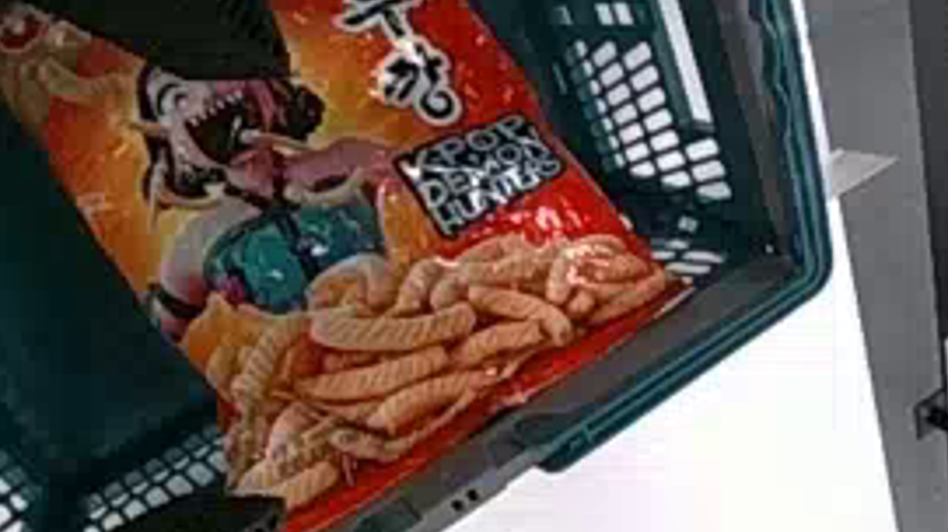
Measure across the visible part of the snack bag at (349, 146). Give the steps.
Physical span ≈ 14.8 cm
Opposite edges: (133, 282), (500, 52)
Span in the image = sqrt((500 - 133)^2 + (282 - 52)^2) = 433 px
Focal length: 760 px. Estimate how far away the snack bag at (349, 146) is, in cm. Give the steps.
Depth = focal length * physical span / span in the image = 760 * 14.8 / 433 = 26.0 cm
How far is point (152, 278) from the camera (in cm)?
24.1
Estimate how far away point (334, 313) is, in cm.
23.9
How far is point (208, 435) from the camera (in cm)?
33.2
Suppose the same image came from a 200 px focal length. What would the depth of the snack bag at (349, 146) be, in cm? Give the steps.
Depth = focal length * physical span / span in the image = 200 * 14.8 / 433 = 6.8 cm
